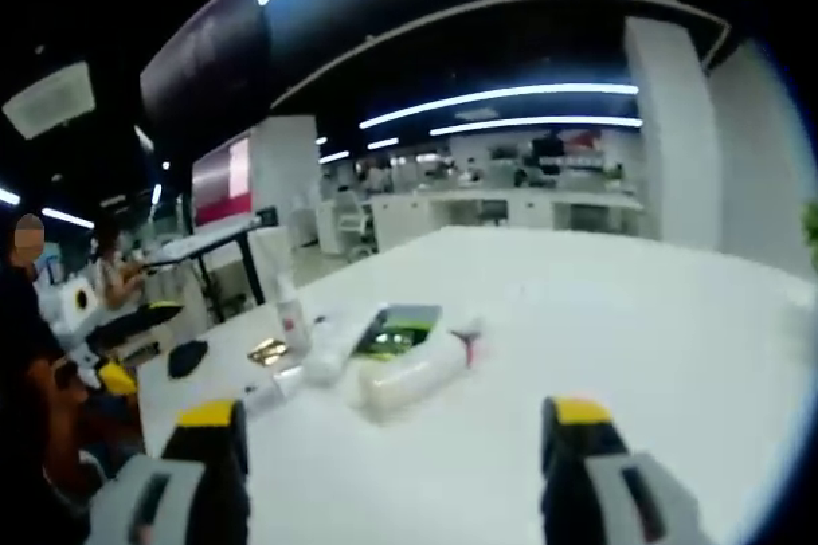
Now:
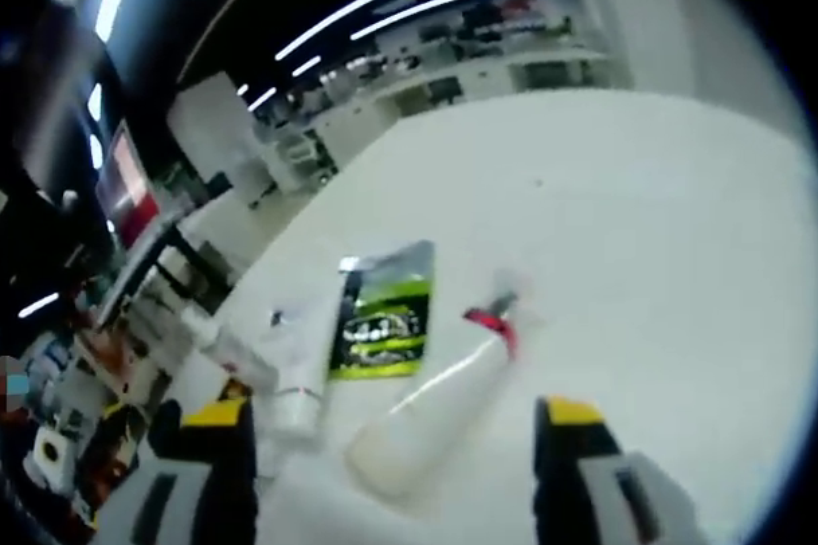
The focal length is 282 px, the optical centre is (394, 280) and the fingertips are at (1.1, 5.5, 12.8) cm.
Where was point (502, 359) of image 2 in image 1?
[462, 358]
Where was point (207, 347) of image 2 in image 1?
[285, 304]
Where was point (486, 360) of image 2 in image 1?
[453, 355]
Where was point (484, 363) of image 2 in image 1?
[451, 357]
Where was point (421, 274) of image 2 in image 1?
[428, 320]
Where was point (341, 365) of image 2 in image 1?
[361, 352]
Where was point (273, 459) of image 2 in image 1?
[293, 388]
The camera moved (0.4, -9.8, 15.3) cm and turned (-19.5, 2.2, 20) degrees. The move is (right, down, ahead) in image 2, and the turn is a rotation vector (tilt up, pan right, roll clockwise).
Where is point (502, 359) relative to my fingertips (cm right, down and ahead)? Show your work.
In image 1: (462, 358)
Lens distortion: small
With the camera's turn undone = (462, 358) rotated by (19.5, -2.2, -20) degrees = (455, 237)
Shift in y = 237 - 359 = -122 px
Pixels from centre = 237 - 280 = -43 px
Depth = (focal length * move down - pixels from centre * move ahead) / shift = (282 * (-9.8) - (-43) * 15.3) / (-122) = (-2763.6 - (-657.9)) / (-122) = -2105.7 / (-122) = 17.3 cm
Right of the camera ≈ 7.2 cm
Down from the camera ≈ 5.2 cm
Offset = (right, down, depth) - fingertips = (7.2, 5.2, 17.3) - (1.1, 5.5, 12.8) = (6.1, -0.3, 4.5) cm
Between the fingers? no
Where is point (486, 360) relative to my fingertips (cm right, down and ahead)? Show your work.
In image 1: (453, 355)
Lens distortion: small
With the camera's turn undone = (453, 355) rotated by (19.5, -2.2, -20) degrees = (446, 237)
Shift in y = 237 - 360 = -123 px
Pixels from centre = 237 - 280 = -43 px
Depth = (focal length * move down - pixels from centre * move ahead) / shift = (282 * (-9.8) - (-43) * 15.3) / (-123) = (-2763.6 - (-657.9)) / (-123) = -2105.7 / (-123) = 17.1 cm
Right of the camera ≈ 6.0 cm
Down from the camera ≈ 5.2 cm
Offset = (right, down, depth) - fingertips = (6.0, 5.2, 17.1) - (1.1, 5.5, 12.8) = (4.9, -0.3, 4.3) cm
Between the fingers? no
